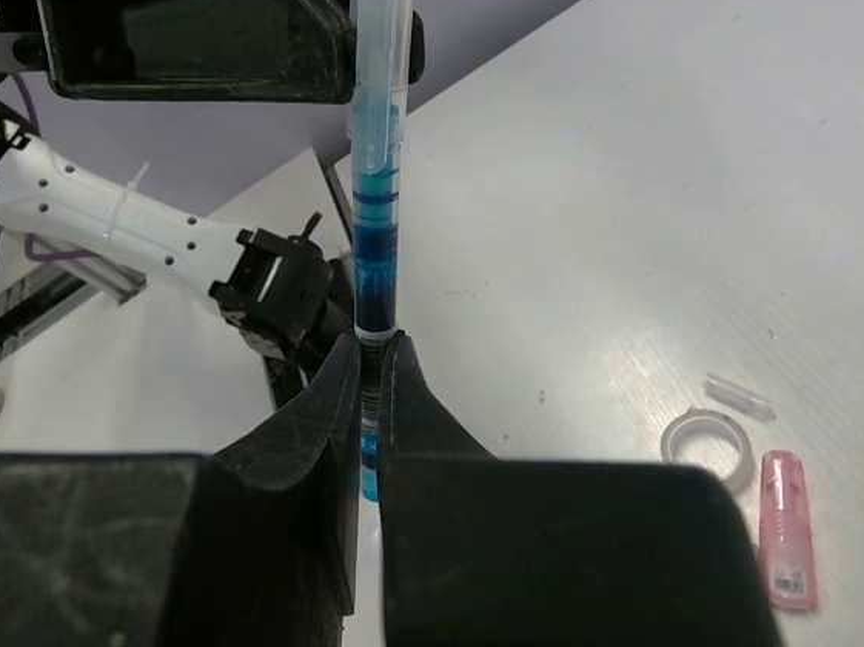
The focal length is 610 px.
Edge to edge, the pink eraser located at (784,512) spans 1 inch.
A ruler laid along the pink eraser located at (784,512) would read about 3 inches.
